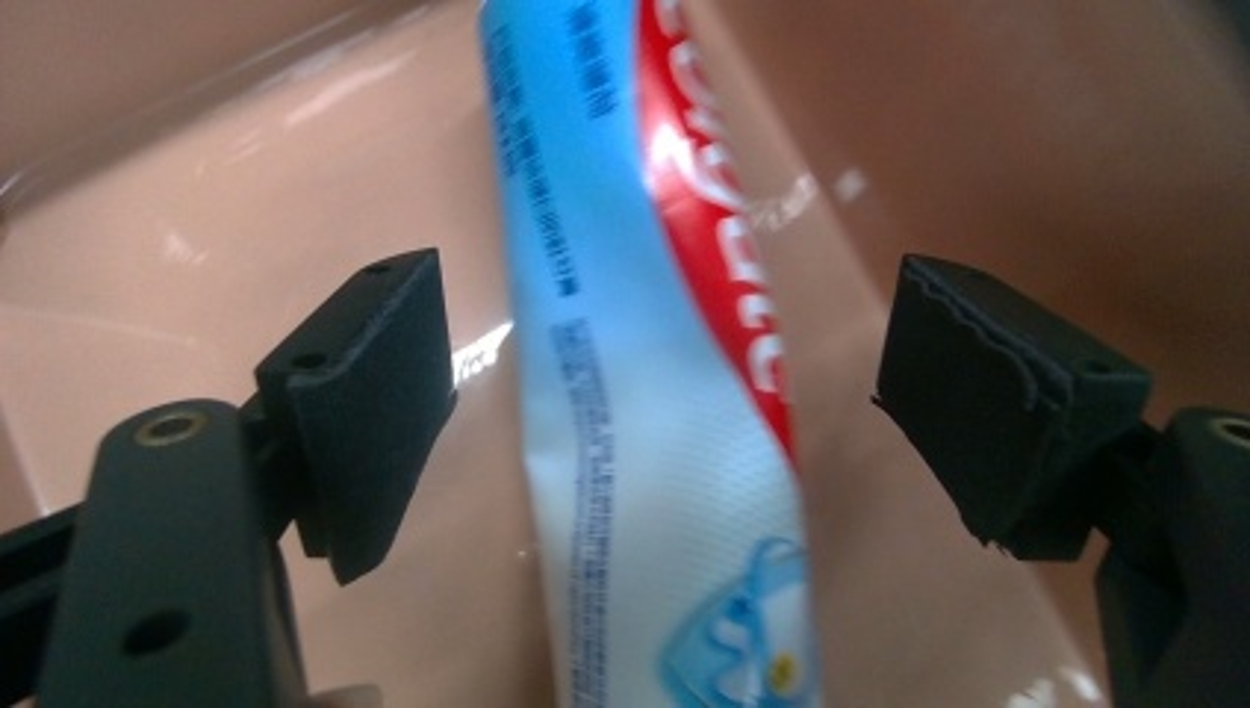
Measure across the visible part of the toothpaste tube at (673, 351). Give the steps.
Actual size ≈ 4.2 cm
Opposite edges: (521, 369), (776, 339)
Size in the image = sqrt((776 - 521)^2 + (369 - 339)^2) = 257 px
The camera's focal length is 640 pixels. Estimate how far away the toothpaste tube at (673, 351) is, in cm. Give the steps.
Distance from the camera = focal length * actual size / size in the image = 640 * 4.2 / 257 = 10.5 cm
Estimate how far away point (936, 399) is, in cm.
9.3
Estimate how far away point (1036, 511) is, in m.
0.077
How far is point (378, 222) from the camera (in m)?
0.135
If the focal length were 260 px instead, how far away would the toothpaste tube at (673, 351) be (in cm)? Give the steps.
Distance from the camera = focal length * actual size / size in the image = 260 * 4.2 / 257 = 4.2 cm
